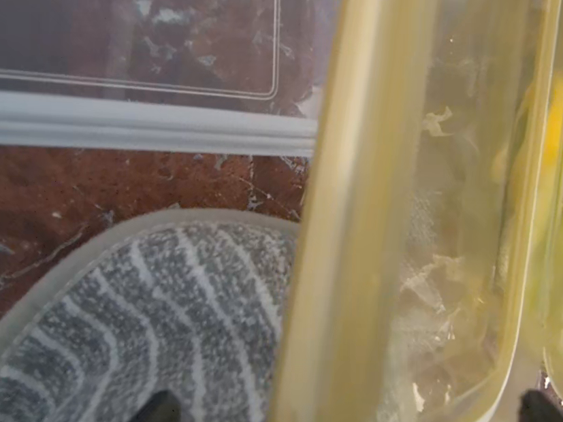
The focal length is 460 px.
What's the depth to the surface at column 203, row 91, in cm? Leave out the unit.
16.3
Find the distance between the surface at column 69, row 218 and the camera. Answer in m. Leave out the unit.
0.156
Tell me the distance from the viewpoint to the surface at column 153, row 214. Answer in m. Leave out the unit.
0.148
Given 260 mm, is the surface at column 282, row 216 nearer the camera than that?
yes
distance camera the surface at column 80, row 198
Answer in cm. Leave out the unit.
15.6
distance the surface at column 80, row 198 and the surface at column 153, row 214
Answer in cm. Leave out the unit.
2.6
